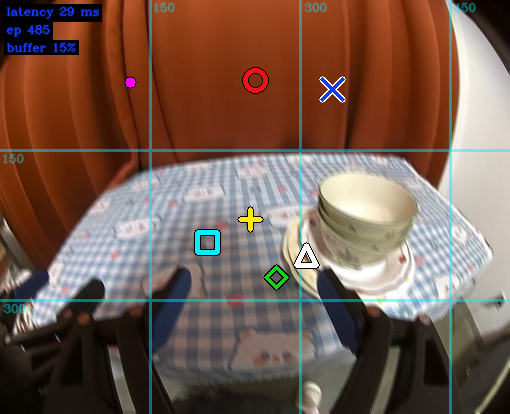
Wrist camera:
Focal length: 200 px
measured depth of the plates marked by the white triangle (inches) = 9.3
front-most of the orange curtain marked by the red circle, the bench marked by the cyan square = bench
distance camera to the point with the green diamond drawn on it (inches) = 10.5
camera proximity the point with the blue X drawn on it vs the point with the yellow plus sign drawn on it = point with the yellow plus sign drawn on it
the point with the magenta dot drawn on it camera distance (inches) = 15.0
